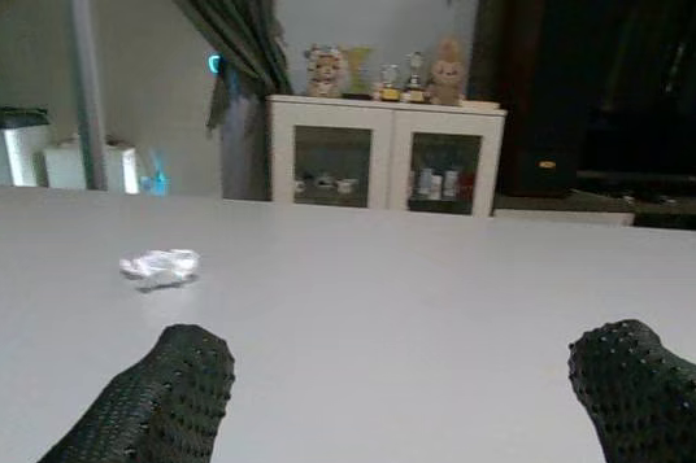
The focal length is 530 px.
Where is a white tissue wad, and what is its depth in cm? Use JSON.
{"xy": [156, 269], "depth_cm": 45.9}
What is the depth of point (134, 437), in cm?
6.5
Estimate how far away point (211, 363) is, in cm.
9.1
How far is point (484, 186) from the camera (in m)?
1.476
